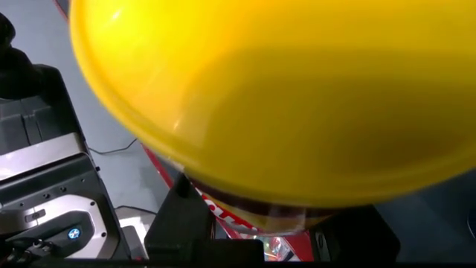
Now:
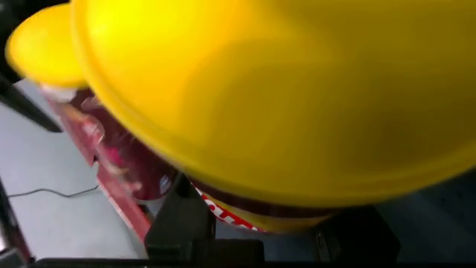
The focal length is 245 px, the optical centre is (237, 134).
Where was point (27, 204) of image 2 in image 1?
hidden
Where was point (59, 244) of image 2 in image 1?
hidden
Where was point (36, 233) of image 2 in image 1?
hidden
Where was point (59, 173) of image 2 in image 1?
[96, 129]
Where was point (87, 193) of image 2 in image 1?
[119, 152]
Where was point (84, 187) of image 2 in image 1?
[118, 144]
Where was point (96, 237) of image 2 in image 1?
[127, 189]
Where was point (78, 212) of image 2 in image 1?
[112, 166]
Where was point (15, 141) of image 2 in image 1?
hidden
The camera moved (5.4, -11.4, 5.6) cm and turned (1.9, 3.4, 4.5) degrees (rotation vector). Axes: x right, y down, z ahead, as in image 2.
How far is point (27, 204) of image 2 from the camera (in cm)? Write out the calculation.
Same point in image 1: hidden, so can't triangulate
Depth by eye: about 116.6 cm
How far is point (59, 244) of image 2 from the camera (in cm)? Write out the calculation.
Same point in image 1: hidden, so can't triangulate
Depth by eye: about 109.6 cm
